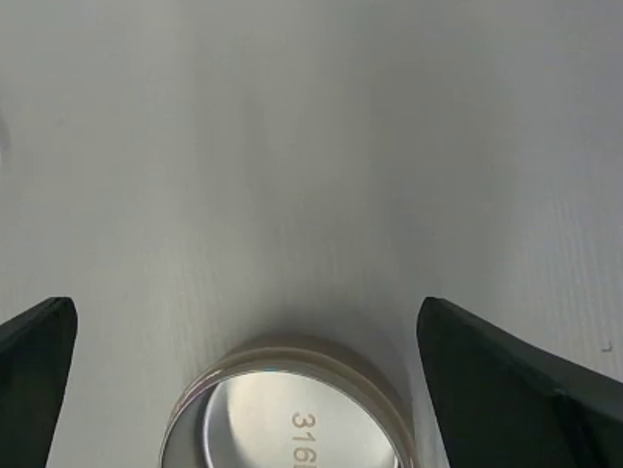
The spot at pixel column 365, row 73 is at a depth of 29.1cm.
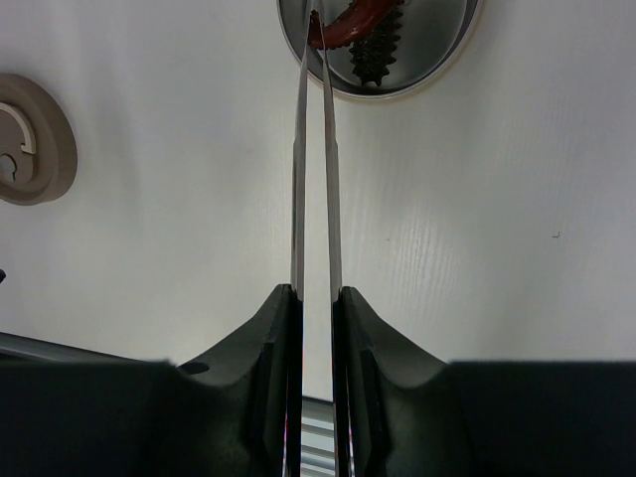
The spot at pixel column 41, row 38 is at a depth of 31.7cm.
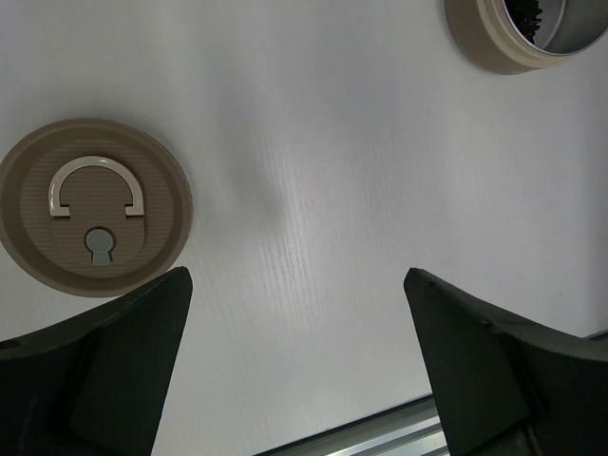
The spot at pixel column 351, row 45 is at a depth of 27.0cm.
